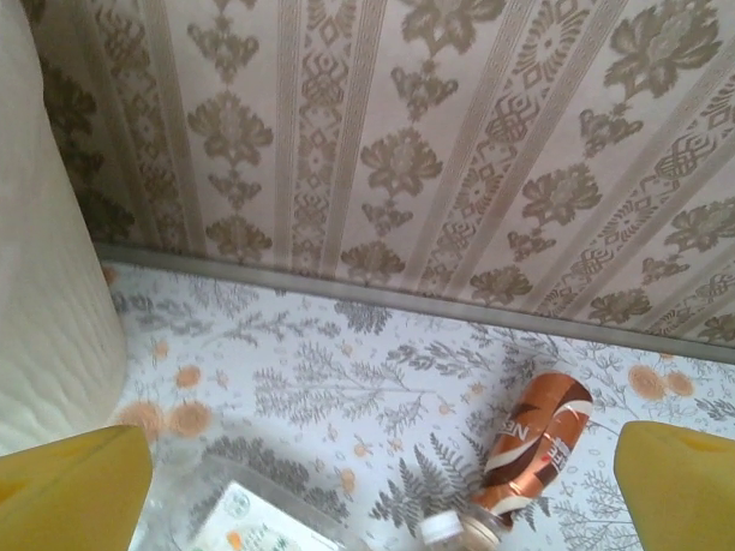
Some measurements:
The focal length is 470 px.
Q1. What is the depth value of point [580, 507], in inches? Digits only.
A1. 16.0

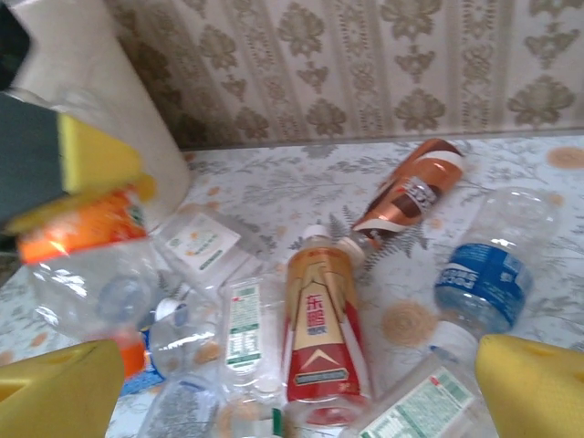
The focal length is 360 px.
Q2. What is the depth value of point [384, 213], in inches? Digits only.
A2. 14.3

